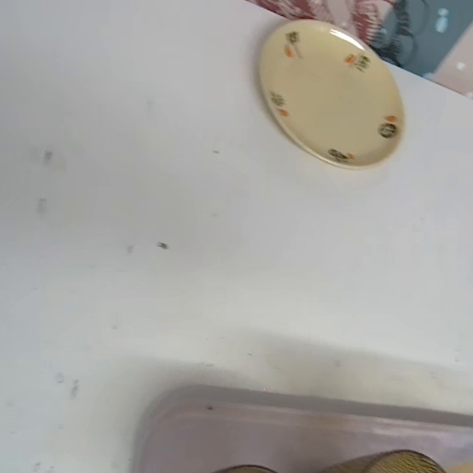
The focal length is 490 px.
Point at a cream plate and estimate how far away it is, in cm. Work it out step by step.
Position in the image: (333, 98)
Edge pixels: (272, 34), (390, 153)
Size in pixels = sqrt((390 - 272)^2 + (153 - 34)^2) = 168 px
True size: about 15.0 cm
Distance = focal length * true size / size in pixels = 490 * 15.0 / 168 = 43.8 cm
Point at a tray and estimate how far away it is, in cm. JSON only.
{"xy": [212, 427], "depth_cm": 32.5}
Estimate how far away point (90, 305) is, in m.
0.323
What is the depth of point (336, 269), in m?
0.410
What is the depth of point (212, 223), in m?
0.378
